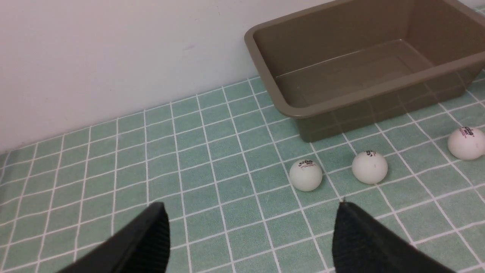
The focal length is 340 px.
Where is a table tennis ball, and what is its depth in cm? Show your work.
Location: (369, 163)
Edges: (357, 155), (382, 179)
Size in pixels = sqrt((382 - 357)^2 + (179 - 155)^2) = 35 px
Actual size ≈ 3.9 cm
Distance from the camera = focal length * actual size / size in pixels = 340 * 3.9 / 35 = 37.9 cm
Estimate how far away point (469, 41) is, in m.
0.471
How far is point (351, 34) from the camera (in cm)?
57.9
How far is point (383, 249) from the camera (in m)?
0.085
